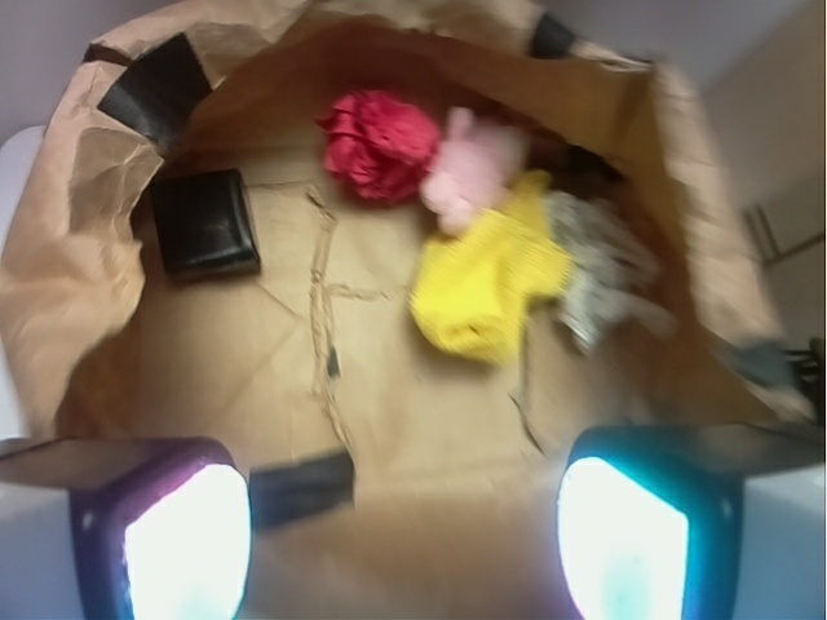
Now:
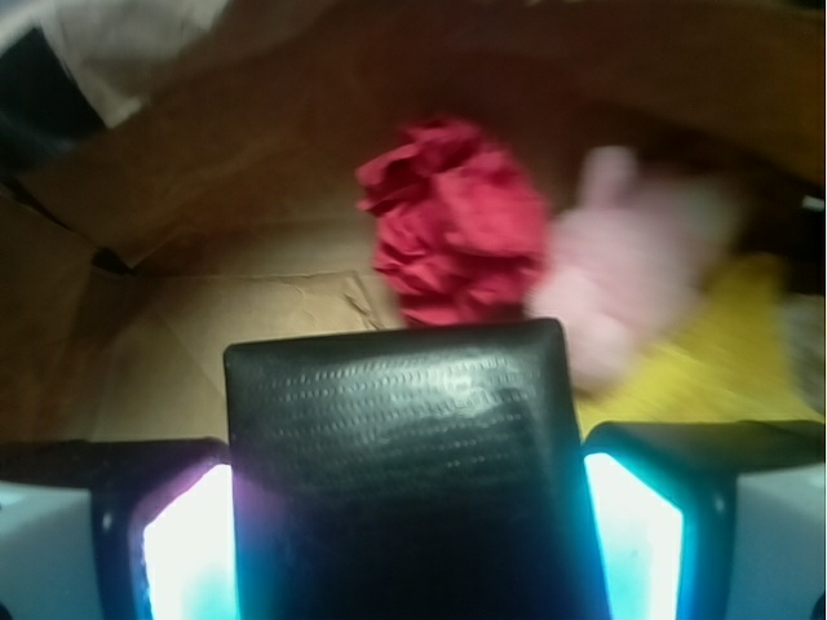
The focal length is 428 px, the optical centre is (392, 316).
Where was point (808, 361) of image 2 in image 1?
[557, 225]
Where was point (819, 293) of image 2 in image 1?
[570, 189]
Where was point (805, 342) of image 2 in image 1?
[557, 216]
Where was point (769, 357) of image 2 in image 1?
[537, 224]
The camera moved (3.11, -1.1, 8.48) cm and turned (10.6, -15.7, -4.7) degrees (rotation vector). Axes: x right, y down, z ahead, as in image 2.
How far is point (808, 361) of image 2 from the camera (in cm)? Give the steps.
Same point in image 1: (557, 225)
Lens distortion: too large to triangulate
Depth by eye ~ 10.3 cm
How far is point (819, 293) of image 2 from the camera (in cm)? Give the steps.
Same point in image 1: (570, 189)
Lens distortion: too large to triangulate
Depth by eye ~ 11.0 cm
